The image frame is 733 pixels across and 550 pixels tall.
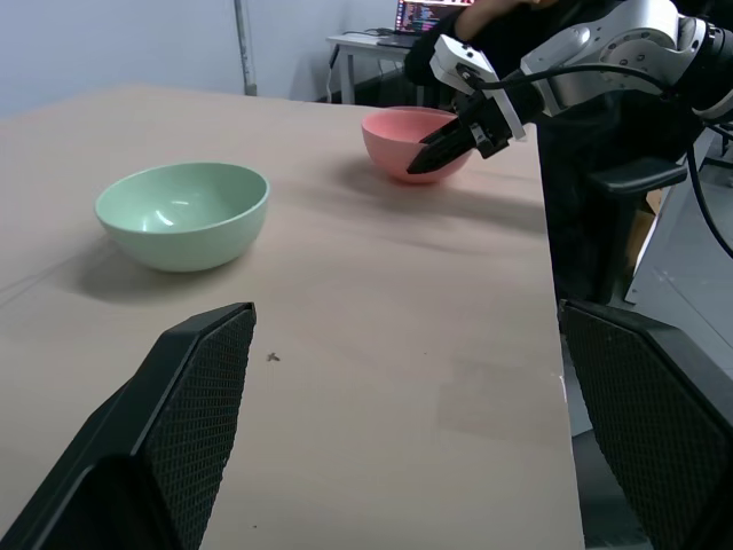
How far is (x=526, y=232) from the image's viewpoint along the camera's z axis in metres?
0.441

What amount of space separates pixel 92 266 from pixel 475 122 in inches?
14.47

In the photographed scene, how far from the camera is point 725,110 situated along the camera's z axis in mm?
372

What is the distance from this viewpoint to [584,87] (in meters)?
0.394

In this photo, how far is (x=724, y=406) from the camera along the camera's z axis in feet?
0.198

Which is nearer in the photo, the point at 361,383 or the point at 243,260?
the point at 361,383

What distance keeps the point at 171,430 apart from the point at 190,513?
0.048ft

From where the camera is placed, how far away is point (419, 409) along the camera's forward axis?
0.863ft

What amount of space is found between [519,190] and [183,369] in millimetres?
505

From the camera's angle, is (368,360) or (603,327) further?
(368,360)

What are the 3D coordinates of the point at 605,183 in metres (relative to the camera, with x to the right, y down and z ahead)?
(0.396, -0.155, 0.743)

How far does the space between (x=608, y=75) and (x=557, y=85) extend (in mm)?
41

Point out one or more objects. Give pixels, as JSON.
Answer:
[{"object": "pink bowl", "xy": [401, 138]}, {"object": "screen", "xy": [430, 15]}]

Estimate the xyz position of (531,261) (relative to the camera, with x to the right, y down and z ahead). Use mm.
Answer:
(146, -13, 398)

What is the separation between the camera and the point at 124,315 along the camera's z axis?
323mm

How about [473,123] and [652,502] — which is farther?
[473,123]

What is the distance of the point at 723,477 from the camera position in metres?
0.058

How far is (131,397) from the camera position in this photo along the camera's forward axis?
0.209ft
